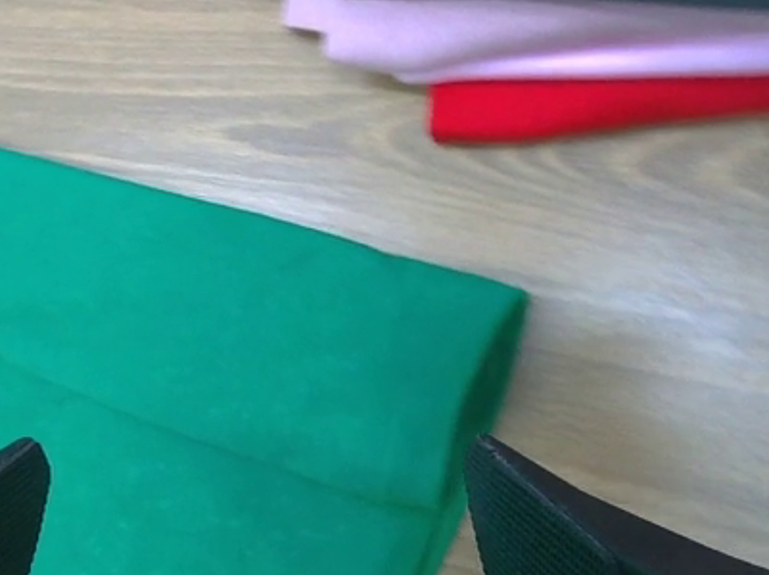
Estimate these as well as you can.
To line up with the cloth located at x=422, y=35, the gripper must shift right.
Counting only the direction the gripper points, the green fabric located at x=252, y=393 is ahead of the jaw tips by 0.070 m.
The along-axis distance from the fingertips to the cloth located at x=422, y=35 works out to 0.117 m.
